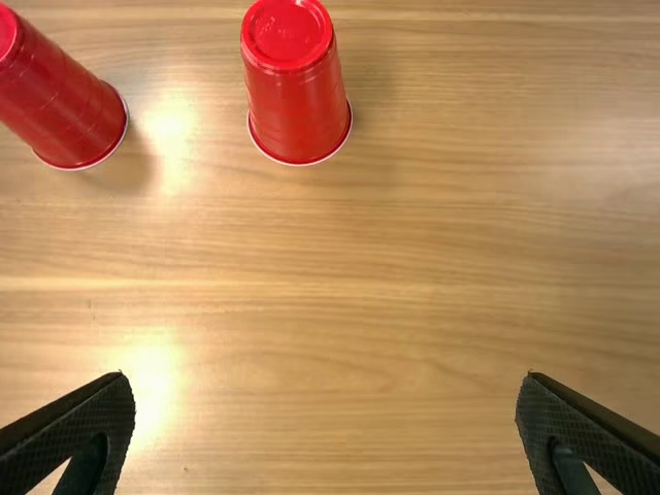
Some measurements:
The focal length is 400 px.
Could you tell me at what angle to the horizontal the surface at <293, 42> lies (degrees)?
2
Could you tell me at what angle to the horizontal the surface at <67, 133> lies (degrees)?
78
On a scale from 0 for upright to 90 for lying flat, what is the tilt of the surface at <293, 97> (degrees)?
9
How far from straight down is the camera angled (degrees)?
11
